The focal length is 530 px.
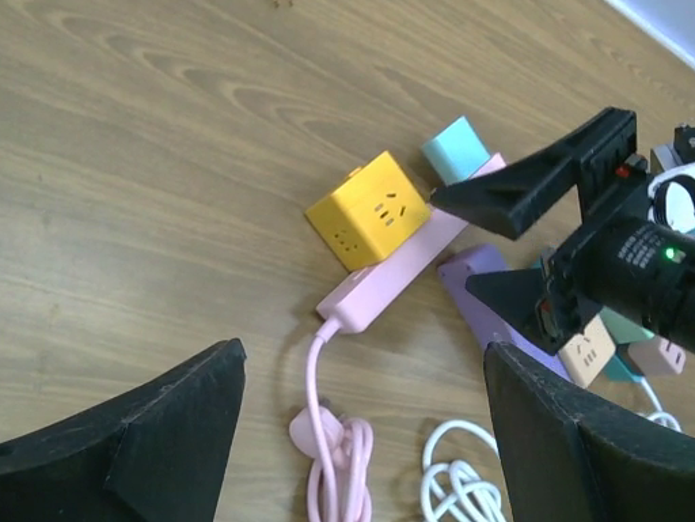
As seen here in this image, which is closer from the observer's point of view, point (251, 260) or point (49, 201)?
point (49, 201)

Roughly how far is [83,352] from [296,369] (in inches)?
5.49

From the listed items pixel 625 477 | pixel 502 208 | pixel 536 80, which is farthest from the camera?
pixel 536 80

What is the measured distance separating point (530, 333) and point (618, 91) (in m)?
0.403

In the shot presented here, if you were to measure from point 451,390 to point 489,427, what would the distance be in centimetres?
5.3

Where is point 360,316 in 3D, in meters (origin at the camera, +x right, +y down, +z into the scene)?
(0.009, 0.038, 0.363)

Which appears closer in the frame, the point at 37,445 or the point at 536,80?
the point at 37,445

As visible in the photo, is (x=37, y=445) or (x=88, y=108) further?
(x=88, y=108)

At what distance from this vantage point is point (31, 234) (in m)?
0.337

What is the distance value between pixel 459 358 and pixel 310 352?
0.153 meters

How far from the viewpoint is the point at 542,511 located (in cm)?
9.6

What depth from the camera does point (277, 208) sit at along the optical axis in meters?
0.405

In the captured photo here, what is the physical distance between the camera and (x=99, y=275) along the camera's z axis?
34.9 centimetres

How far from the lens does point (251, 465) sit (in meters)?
0.367

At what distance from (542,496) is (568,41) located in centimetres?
59.6

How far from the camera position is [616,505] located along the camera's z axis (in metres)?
0.065

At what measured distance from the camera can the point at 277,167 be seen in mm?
411

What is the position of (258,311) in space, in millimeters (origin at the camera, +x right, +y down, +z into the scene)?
(-63, 37, 387)

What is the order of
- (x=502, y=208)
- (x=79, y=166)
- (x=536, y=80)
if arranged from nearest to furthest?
(x=502, y=208)
(x=79, y=166)
(x=536, y=80)

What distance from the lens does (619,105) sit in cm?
60.1

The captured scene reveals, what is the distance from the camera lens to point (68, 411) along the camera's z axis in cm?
32.8

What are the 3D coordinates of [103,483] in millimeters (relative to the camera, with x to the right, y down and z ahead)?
(-36, 33, 79)

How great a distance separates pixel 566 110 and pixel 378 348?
34.0cm
